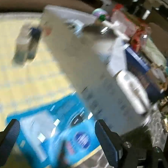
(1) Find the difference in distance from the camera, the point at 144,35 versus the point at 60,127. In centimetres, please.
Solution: 42.0 centimetres farther.
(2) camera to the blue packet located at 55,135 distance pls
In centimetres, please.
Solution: Its depth is about 17.7 centimetres.
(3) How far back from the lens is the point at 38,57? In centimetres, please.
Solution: It's about 28.8 centimetres away.
